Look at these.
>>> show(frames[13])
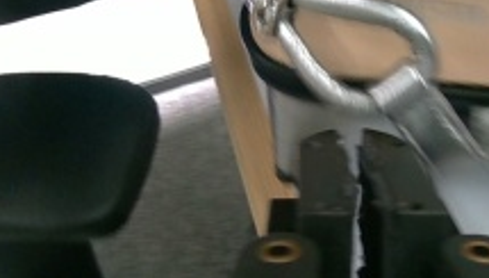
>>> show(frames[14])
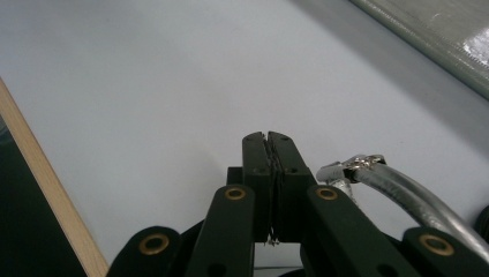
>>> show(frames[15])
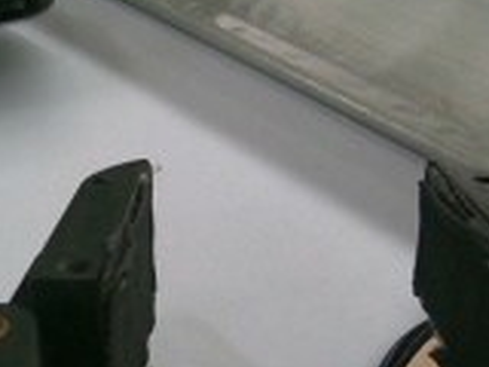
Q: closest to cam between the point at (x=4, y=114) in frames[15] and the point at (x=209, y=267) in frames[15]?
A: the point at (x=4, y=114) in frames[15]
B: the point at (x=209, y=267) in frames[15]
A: B
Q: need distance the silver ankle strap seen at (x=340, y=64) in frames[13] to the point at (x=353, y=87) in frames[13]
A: 0.5 centimeters
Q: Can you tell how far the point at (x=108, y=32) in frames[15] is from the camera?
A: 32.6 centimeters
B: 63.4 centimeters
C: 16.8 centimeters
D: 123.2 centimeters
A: A
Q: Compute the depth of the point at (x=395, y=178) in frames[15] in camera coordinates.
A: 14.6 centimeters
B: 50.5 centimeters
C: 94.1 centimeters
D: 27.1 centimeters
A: D
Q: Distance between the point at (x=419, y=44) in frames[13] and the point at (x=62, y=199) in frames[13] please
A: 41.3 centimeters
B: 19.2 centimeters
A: B
